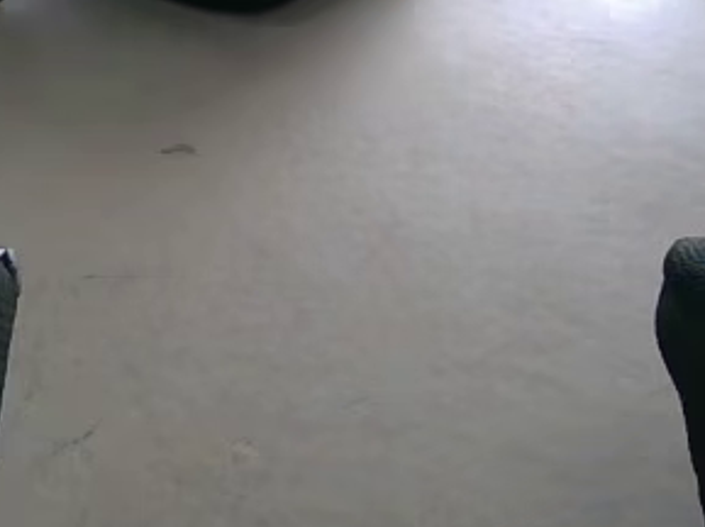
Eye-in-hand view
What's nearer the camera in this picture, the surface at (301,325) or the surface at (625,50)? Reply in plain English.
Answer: The surface at (301,325), I think.
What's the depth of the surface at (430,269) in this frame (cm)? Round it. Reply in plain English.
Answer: The depth is 22 cm.
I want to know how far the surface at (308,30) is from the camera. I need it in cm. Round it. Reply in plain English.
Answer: Around 30 cm.
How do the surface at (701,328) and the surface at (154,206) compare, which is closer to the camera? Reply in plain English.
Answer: The surface at (701,328) is nearer the lens.
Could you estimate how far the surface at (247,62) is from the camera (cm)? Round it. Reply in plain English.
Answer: The camera is 29 cm from the surface at (247,62).
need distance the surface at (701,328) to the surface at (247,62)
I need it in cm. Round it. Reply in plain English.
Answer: It comes to 21 cm.
